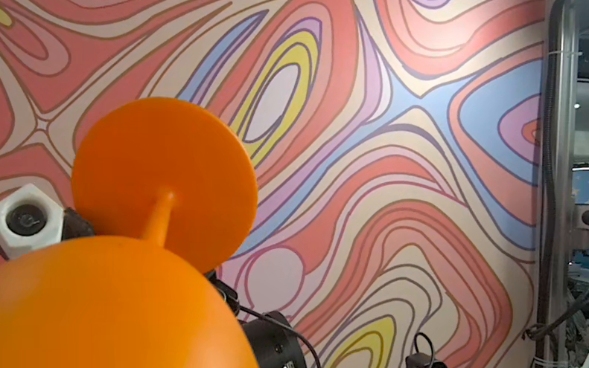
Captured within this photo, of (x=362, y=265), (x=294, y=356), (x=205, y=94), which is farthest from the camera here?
(x=362, y=265)

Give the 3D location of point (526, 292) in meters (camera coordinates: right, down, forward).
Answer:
(0.371, 0.166, 0.818)

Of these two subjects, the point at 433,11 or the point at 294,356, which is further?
the point at 433,11

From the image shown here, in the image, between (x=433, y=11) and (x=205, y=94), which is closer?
(x=205, y=94)

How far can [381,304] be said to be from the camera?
0.75 metres

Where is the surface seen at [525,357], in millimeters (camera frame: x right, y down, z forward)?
(371, 264, 815)

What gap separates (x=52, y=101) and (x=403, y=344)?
1.975 ft

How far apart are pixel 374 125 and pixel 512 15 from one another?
0.925 feet

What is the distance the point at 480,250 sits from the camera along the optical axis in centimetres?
79.7

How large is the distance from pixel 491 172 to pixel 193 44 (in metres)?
0.49

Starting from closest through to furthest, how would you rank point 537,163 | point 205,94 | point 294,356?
point 294,356 < point 205,94 < point 537,163

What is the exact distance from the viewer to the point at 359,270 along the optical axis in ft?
2.44

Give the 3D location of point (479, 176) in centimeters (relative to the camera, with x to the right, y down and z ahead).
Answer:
(28.5, -0.8, 79.7)

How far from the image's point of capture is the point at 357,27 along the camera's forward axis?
0.75 metres

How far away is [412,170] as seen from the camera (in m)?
0.77

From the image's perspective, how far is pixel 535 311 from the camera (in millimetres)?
815

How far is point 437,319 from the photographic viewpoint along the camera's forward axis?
2.546 feet

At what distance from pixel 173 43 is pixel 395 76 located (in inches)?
12.75

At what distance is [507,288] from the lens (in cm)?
80.9

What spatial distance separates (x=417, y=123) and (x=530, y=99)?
0.20 metres

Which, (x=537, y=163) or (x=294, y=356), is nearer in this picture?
(x=294, y=356)

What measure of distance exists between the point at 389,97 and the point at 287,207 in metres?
0.22

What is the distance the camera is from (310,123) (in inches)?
28.70
